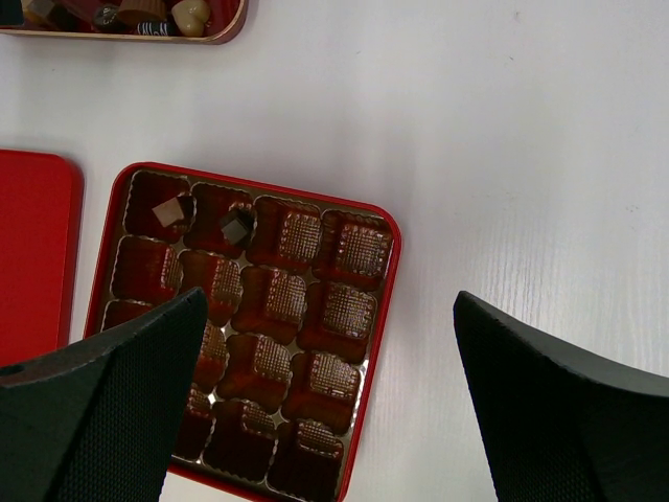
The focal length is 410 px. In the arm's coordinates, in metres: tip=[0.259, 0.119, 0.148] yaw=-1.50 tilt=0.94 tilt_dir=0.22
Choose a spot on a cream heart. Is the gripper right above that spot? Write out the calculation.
Cream heart: at (186, 18)
Going straight down, the gripper lands at: (364, 289)
Gap right in the picture ≈ -0.134 m
Gap up in the picture ≈ 0.194 m
Picture right, in the arm's axes = (cos(yaw), sin(yaw)) = (cos(-1.50), sin(-1.50)) = (0.071, -0.997)
Picture up, in the arm's axes = (-sin(yaw), cos(yaw)) = (0.997, 0.071)
Move = gap right × picture right + gap up × picture up = -0.134 × (0.071, -0.997) + 0.194 × (0.997, 0.071) = (0.184, 0.147) m
Target = tip + move = (0.259, 0.119) + (0.184, 0.147) = (0.443, 0.266) m
Length of the move = √(0.184² + 0.147²) = 0.236 m
Lined up (within 0.02 m)? 0.236 ≥ 0.02, so no
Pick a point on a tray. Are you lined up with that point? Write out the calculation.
Tray: at (298, 293)
Going straight down, the gripper lands at: (364, 289)
Gap right in the picture ≈ -0.047 m
Gap up in the picture ≈ -0.005 m
Picture right, in the arm's axes = (cos(yaw), sin(yaw)) = (cos(-1.50), sin(-1.50)) = (0.071, -0.997)
Picture up, in the arm's axes = (-sin(yaw), cos(yaw)) = (0.997, 0.071)
Move = gap right × picture right + gap up × picture up = -0.047 × (0.071, -0.997) + (-0.005) × (0.997, 0.071) = (-0.008, 0.047) m
Target = tip + move = (0.259, 0.119) + (-0.008, 0.047) = (0.251, 0.166) m
Length of the move = √((-0.008)² + 0.047²) = 0.048 m
Lined up (within 0.02 m)? 0.048 ≥ 0.02, so no
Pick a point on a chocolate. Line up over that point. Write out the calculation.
Chocolate: at (157, 28)
Going straight down, the gripper lands at: (364, 289)
Gap right in the picture ≈ -0.157 m
Gap up in the picture ≈ 0.189 m
Picture right, in the arm's axes = (cos(yaw), sin(yaw)) = (cos(-1.50), sin(-1.50)) = (0.071, -0.997)
Picture up, in the arm's axes = (-sin(yaw), cos(yaw)) = (0.997, 0.071)
Move = gap right × picture right + gap up × picture up = -0.157 × (0.071, -0.997) + 0.189 × (0.997, 0.071) = (0.177, 0.170) m
Target = tip + move = (0.259, 0.119) + (0.177, 0.170) = (0.436, 0.289) m
Length of the move = √(0.177² + 0.170²) = 0.245 m
Lined up before moving (within 0.02 m)? 0.245 ≥ 0.02, so no
